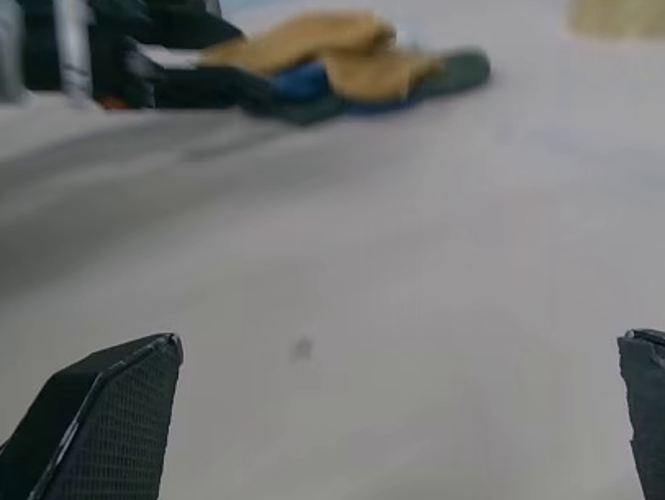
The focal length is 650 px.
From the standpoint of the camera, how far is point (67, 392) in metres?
0.072

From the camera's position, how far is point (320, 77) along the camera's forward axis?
0.440 metres

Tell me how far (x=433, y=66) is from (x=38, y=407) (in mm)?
419

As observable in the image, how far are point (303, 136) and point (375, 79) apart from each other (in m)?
0.063

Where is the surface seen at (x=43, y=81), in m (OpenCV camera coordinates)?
(-0.163, -0.095, 0.369)

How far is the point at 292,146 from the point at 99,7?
0.434ft

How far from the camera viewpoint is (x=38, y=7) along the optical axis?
1.187 ft

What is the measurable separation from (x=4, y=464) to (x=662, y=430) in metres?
0.080

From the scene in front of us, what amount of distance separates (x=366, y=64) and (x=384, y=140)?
72mm

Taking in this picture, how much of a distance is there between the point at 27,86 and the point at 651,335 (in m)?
0.371

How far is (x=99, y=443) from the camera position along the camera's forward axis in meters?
0.069

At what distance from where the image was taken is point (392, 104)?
1.416 feet

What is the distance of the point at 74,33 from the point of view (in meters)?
0.358

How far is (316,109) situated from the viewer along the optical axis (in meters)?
0.431

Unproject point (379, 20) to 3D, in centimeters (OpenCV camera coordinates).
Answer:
(3.2, -15.7, 45.2)

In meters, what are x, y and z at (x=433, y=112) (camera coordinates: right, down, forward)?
(0.066, -0.089, 0.426)

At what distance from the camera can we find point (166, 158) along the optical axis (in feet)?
1.361

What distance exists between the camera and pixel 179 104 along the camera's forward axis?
405 millimetres
